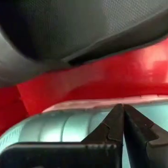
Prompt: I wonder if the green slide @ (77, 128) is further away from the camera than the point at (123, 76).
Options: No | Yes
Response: No

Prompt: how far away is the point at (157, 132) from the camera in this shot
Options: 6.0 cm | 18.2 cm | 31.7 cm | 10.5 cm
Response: 6.0 cm

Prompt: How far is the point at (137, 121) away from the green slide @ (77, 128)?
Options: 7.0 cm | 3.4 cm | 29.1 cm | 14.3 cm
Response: 7.0 cm

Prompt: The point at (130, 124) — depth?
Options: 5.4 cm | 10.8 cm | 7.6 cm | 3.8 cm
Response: 7.6 cm

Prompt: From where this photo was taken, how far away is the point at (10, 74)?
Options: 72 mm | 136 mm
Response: 136 mm

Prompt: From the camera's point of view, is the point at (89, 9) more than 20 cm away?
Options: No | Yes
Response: No

